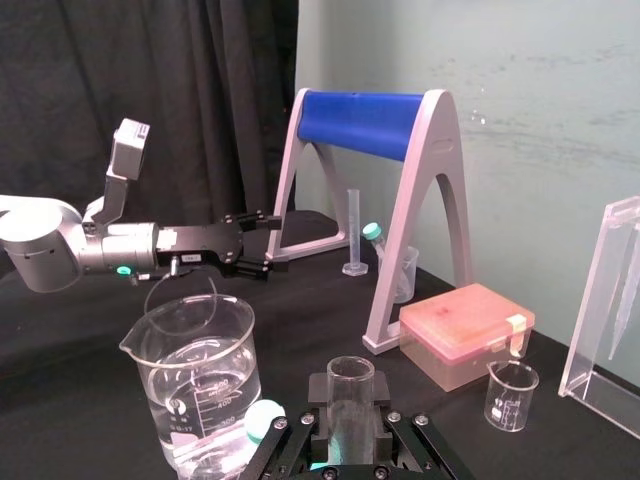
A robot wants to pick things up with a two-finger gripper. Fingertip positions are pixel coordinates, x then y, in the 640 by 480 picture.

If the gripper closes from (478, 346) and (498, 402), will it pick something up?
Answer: No

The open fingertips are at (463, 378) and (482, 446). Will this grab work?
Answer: No

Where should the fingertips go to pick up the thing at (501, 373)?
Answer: [[471, 388], [546, 411]]

